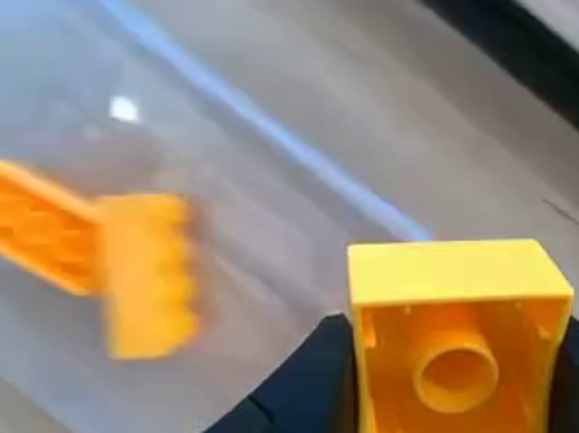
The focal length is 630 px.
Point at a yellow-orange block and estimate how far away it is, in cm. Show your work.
Pixel: (459, 303)
Edges: (357, 359), (555, 352)
Apparent span = √((555 - 357)² + (359 - 352)²) = 198 px
Real span ≈ 2.9 cm
Depth = focal length · real span / apparent span = 630 · 2.9 / 198 = 9.2 cm
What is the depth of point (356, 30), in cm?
26.9
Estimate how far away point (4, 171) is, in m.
0.26
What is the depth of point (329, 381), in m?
0.08
